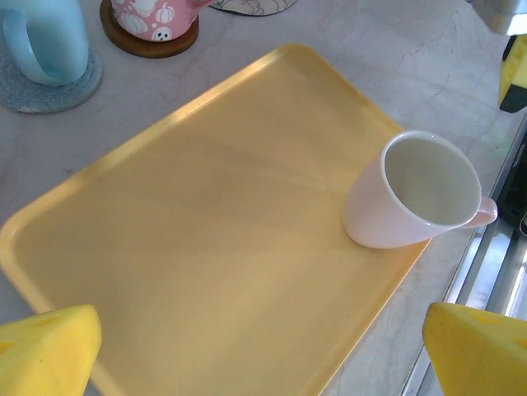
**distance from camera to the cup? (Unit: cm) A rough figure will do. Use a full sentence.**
The depth of the cup is 28 cm.

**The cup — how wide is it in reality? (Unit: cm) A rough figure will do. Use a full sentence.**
The true width of the cup is 11 cm.

